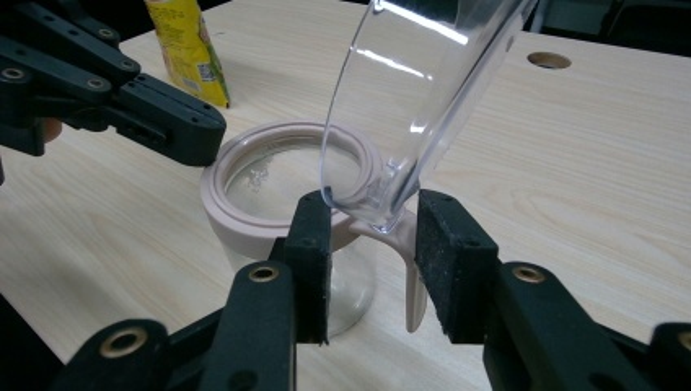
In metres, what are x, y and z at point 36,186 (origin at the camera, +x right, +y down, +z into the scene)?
(-0.259, -0.007, 0.296)

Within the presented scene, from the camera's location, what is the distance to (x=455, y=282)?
7.7 cm

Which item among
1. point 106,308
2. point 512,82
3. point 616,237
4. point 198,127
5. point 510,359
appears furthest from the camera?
point 512,82

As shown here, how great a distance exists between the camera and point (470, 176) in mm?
285

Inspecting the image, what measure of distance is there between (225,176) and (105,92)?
0.057 metres

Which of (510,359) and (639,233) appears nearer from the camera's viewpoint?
(510,359)

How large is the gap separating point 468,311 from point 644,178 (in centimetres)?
29.3

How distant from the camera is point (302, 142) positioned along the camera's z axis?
7.32 inches

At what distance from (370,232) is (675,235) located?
0.817 feet

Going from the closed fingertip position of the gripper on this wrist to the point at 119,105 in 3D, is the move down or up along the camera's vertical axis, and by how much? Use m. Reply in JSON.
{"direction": "up", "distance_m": 0.042}

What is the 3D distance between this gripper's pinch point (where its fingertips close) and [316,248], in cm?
4.1

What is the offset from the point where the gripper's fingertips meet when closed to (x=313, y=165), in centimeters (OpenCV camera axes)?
(-2.5, -2.2, 7.0)

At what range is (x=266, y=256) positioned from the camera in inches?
4.73

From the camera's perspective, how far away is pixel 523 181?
0.918 feet

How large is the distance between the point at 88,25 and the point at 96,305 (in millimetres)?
159

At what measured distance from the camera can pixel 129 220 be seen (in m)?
0.264

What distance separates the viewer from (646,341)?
0.188m

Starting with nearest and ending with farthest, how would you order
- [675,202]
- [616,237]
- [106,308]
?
[106,308]
[616,237]
[675,202]

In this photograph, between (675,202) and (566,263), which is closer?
(566,263)

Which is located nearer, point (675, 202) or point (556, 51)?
point (675, 202)

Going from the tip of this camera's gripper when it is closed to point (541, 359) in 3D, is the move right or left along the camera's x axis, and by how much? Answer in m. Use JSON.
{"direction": "right", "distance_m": 0.021}

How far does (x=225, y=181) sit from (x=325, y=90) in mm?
256

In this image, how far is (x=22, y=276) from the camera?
232 millimetres

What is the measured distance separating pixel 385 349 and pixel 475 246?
13.6 centimetres

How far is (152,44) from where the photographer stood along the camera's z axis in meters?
0.510

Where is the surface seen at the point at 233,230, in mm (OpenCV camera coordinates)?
(-36, 12, 116)

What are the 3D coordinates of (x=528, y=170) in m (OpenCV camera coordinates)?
(0.151, -0.021, 0.289)
